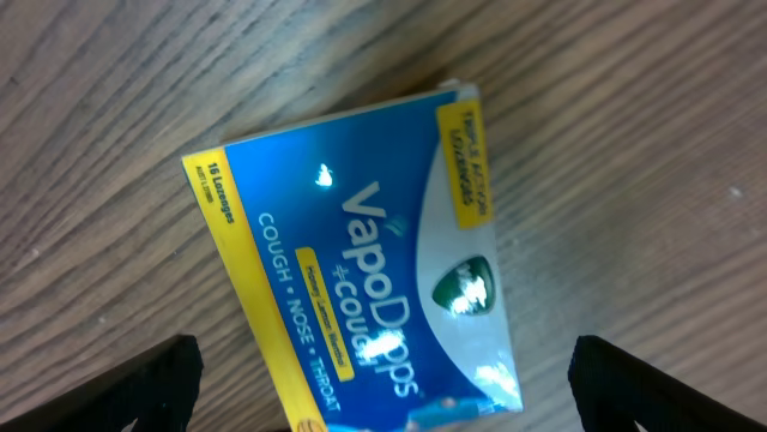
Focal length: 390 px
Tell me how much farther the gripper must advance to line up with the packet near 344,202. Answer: 2.6cm ahead.
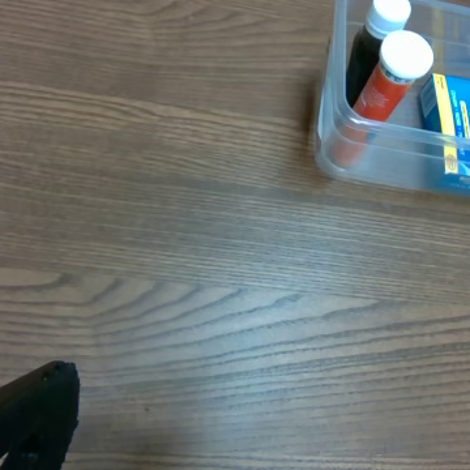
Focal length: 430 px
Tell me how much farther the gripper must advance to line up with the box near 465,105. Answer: 34.1cm ahead.
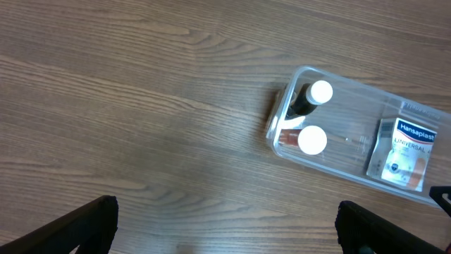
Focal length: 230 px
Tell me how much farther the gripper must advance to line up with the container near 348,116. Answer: 31.6cm ahead.
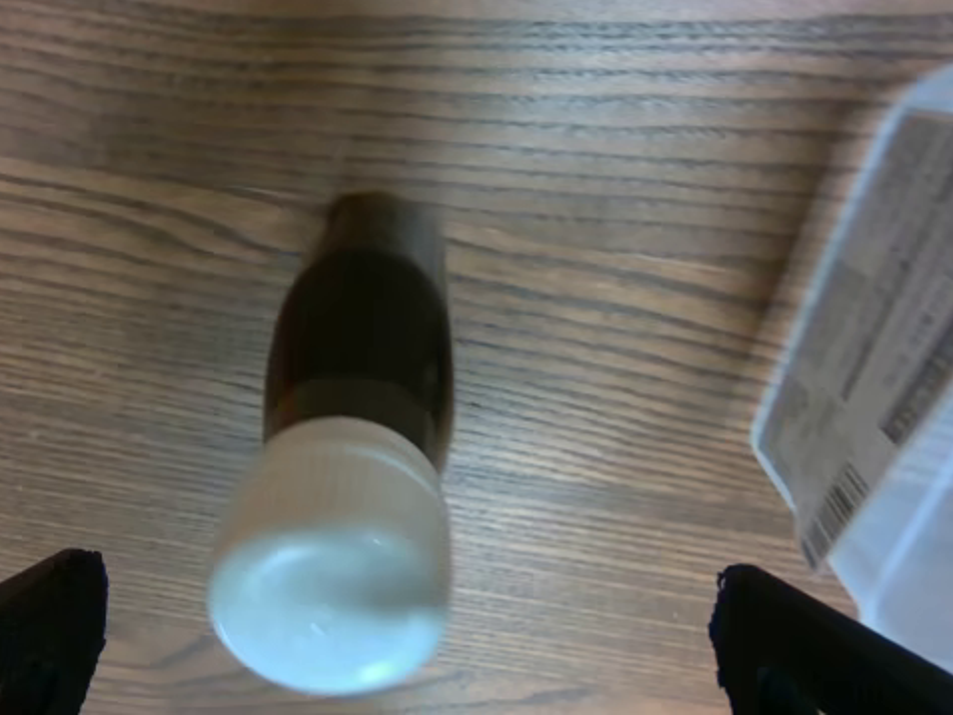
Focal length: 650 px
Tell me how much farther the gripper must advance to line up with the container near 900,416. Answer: 3.4cm ahead.
